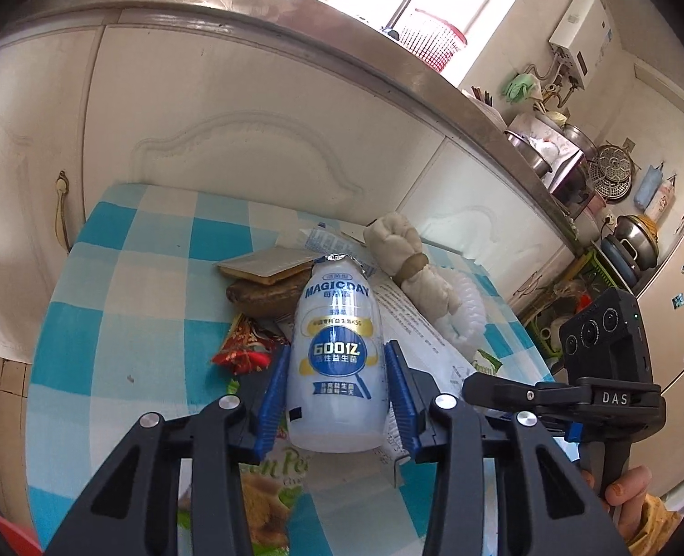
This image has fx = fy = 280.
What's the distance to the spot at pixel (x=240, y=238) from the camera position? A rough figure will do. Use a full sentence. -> The depth at the spot at pixel (x=240, y=238) is 23 cm.
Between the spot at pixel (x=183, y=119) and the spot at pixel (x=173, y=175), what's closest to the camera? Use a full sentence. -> Of the spot at pixel (x=183, y=119) and the spot at pixel (x=173, y=175), the lower depth value goes to the spot at pixel (x=183, y=119).
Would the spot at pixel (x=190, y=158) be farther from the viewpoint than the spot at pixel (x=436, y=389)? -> Yes.
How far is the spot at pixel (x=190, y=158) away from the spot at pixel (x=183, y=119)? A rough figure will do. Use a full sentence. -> The distance separating the spot at pixel (x=190, y=158) and the spot at pixel (x=183, y=119) is roughly 4 cm.
